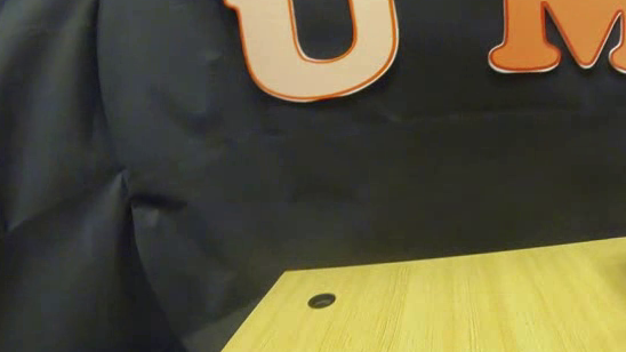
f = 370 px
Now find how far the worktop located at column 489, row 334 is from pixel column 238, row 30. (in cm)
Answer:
73.0
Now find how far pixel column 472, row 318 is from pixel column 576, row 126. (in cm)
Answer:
39.8
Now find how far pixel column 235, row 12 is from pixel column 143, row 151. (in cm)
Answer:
34.4
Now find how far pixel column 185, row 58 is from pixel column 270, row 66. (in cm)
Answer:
19.0
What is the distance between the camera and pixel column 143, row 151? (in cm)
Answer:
69.2
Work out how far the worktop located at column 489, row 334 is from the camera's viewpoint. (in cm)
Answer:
39.6
